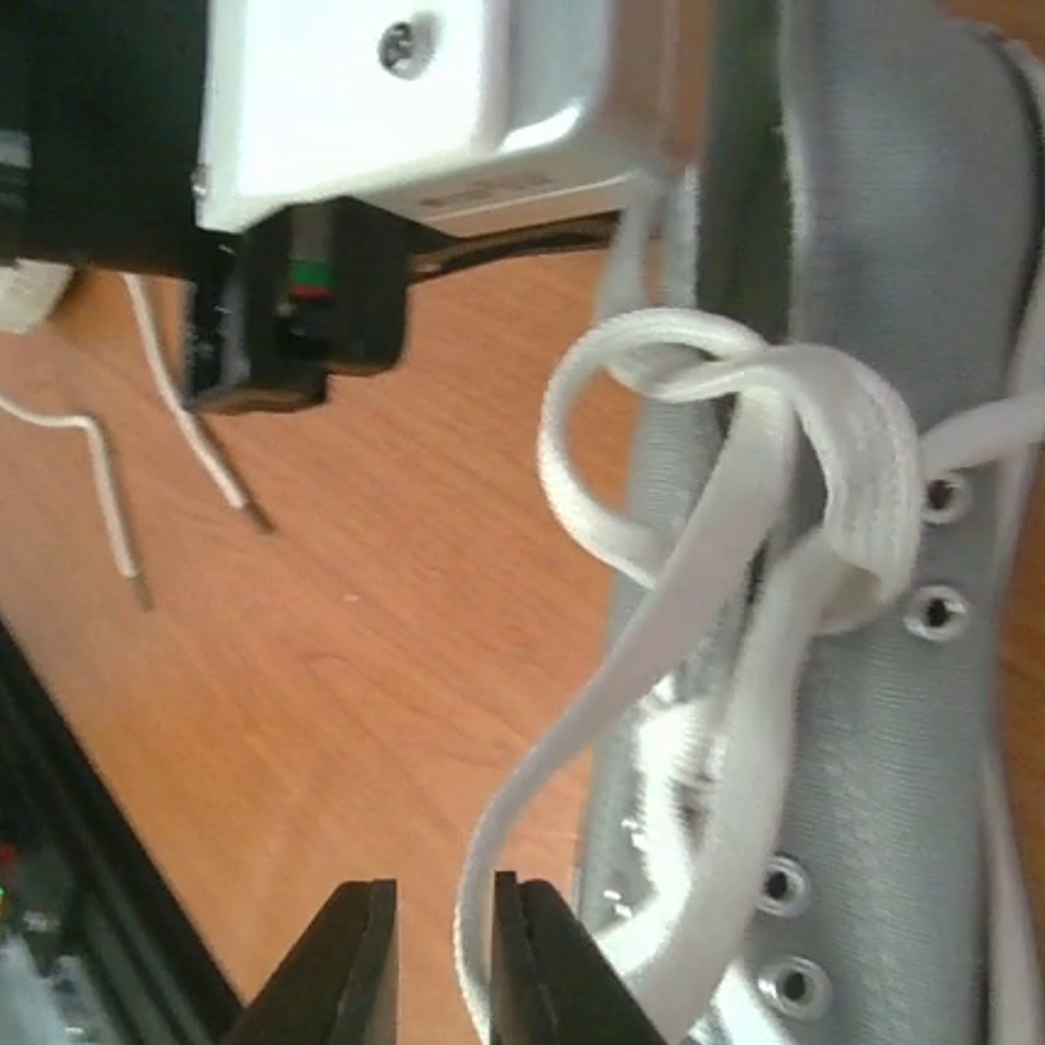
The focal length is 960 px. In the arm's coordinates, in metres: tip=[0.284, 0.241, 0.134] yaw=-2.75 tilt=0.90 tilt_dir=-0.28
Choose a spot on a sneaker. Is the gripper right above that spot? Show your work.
Sneaker: pixel (803, 899)
Going straight down, the gripper lands at: (802, 821)
Gap right in the image ≈ -0.001 m
Gap up in the image ≈ -0.013 m
Image right, in the arm's axes = (cos(yaw), sin(yaw)) = (cos(-2.75), sin(-2.75)) = (-0.924, -0.382)
Image up, in the arm's axes = (-sin(yaw), cos(yaw)) = (0.382, -0.924)
Move = gap right × image right + gap up × image up = -0.001 × (-0.924, -0.382) + (-0.013) × (0.382, -0.924) = (-0.004, 0.012) m
Target = tip + move = (0.284, 0.241) + (-0.004, 0.012) = (0.280, 0.253) m
Distance to move = √((-0.004)² + 0.012²) = 0.013 m
Lined up (within 0.02 m)? 0.013 < 0.02, so yes
